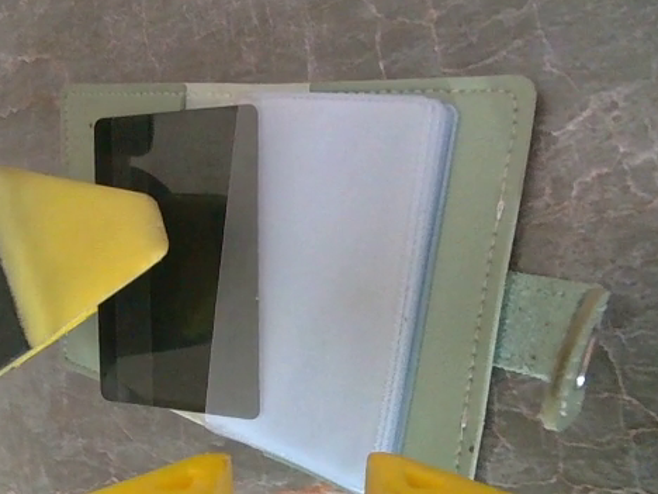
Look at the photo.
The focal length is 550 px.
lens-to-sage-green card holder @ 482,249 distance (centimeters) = 12.8
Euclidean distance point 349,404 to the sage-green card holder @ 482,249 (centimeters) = 4.9
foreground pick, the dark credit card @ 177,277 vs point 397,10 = point 397,10
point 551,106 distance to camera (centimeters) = 12.1
